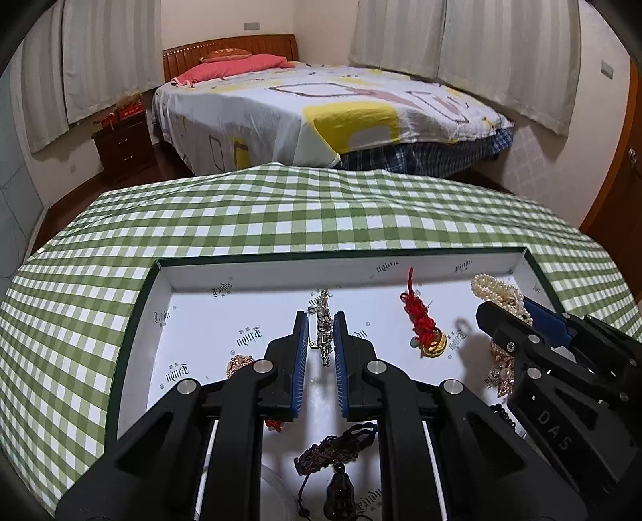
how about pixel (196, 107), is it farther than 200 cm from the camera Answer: Nope
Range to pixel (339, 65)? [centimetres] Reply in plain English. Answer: From the viewpoint of this photo, pixel (339, 65) is 170.4 cm away.
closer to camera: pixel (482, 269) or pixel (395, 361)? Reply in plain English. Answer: Between pixel (395, 361) and pixel (482, 269), the nearer to the camera turns out to be pixel (395, 361).
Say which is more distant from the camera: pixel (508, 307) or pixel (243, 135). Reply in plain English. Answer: As for pixel (508, 307) and pixel (243, 135), the farther away is pixel (243, 135).
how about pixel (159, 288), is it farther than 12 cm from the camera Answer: Yep
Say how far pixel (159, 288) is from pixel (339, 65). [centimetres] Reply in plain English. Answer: Measured in 3D, the distance from pixel (159, 288) to pixel (339, 65) is 235.1 cm.
